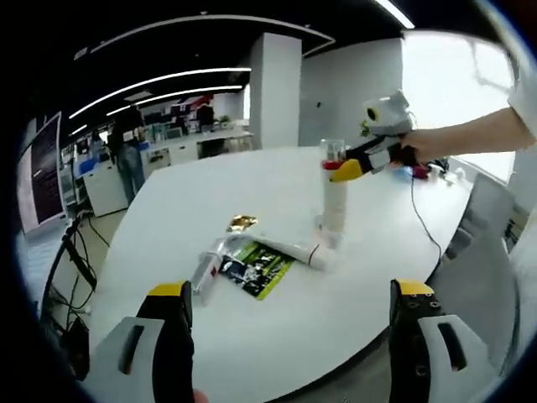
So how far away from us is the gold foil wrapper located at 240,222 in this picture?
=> 42.2 centimeters
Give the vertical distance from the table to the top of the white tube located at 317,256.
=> 2.7 centimeters
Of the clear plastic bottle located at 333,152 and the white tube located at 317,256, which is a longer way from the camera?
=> The white tube
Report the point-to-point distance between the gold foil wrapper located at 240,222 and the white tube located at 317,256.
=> 21.2 centimeters
